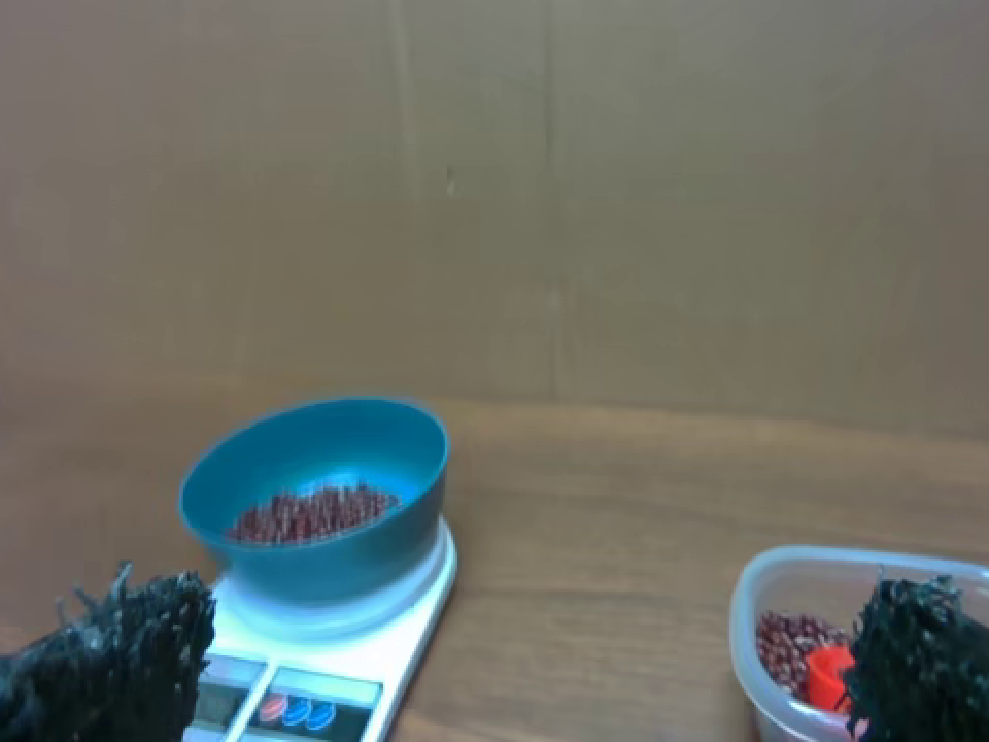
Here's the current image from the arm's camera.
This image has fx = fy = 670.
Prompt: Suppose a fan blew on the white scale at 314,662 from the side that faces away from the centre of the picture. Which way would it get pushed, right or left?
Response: Right.

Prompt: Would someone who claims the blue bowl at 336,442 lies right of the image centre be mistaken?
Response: Yes.

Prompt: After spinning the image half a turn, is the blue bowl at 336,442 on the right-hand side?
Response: Yes.

